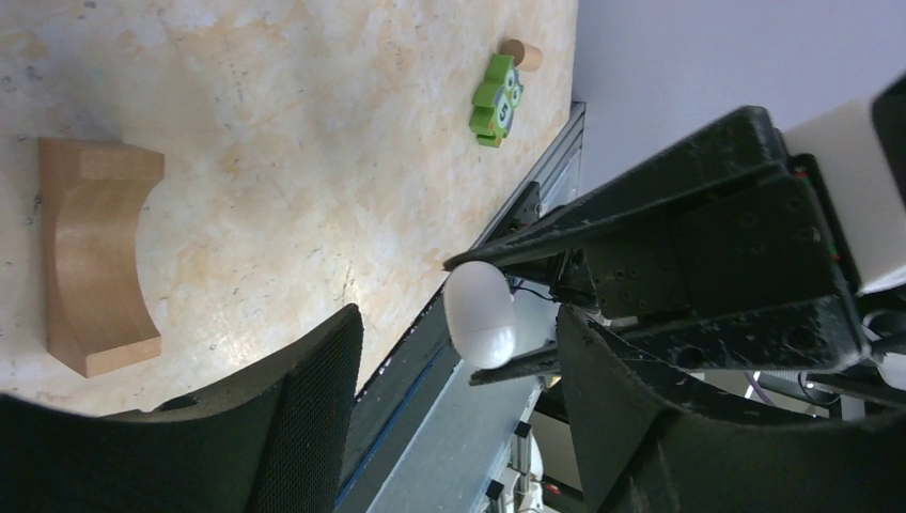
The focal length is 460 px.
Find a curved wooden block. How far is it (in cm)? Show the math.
Position in the image: (98, 175)
Endpoints: (100, 142), (100, 373)
Span in pixels = 373 - 142 = 231 px
True span ~ 7.6 cm
Distance = focal length * true span / span in pixels = 460 * 7.6 / 231 = 15.1 cm
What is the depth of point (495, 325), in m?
0.159
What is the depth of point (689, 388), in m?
0.083
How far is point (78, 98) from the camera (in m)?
0.149
